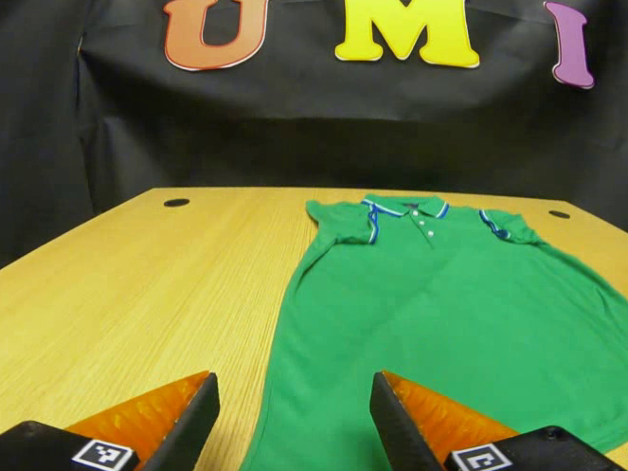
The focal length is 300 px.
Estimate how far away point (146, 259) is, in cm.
36.0
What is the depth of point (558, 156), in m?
0.591
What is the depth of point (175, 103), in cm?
65.9
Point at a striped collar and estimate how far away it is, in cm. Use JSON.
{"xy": [393, 206], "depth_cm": 50.6}
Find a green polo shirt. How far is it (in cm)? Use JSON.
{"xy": [436, 296], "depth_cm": 27.6}
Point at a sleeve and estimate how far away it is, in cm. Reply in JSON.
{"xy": [343, 218], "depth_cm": 47.4}
